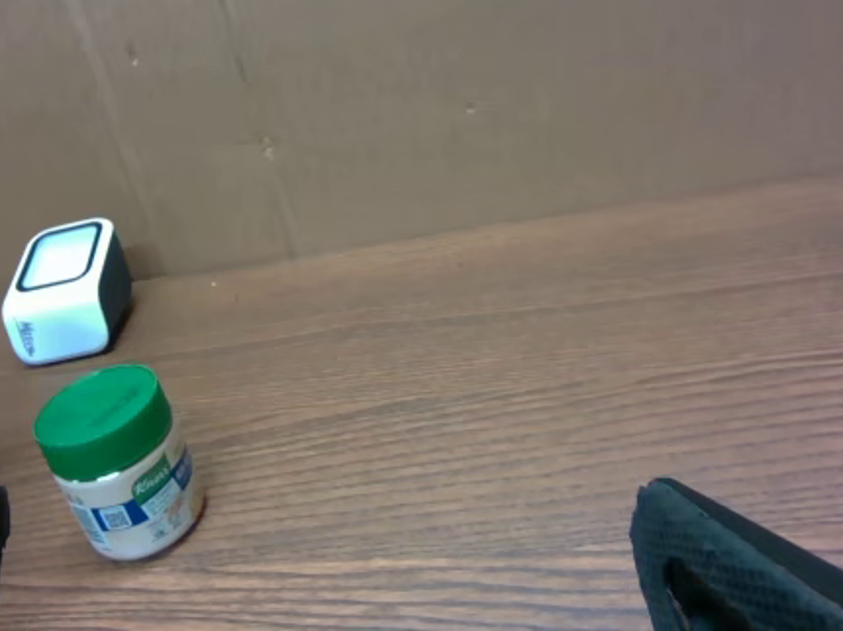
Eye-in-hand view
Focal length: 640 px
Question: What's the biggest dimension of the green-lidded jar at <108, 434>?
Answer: It comes to about 4.0 inches.

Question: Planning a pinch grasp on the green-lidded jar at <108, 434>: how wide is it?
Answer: Somewhere near 2.3 inches.

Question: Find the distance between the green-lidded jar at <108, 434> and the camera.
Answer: It's roughly 11.9 inches from the lens.

